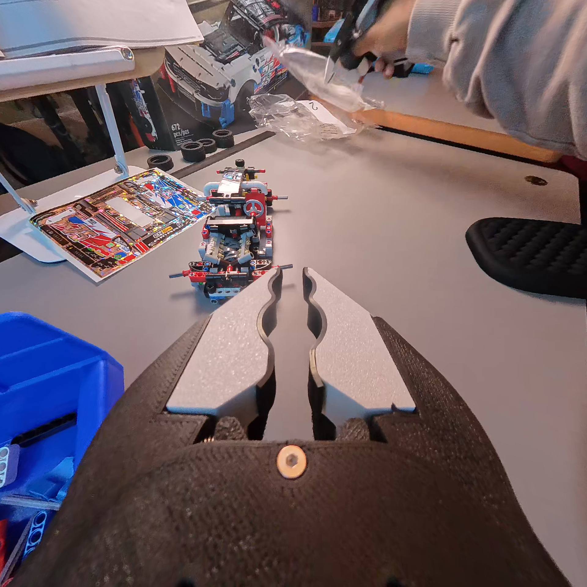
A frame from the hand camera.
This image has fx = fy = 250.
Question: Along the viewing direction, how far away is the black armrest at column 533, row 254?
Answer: ~0.29 m

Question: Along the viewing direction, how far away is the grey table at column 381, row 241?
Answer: ~0.33 m

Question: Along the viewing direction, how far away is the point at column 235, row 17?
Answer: ~0.44 m

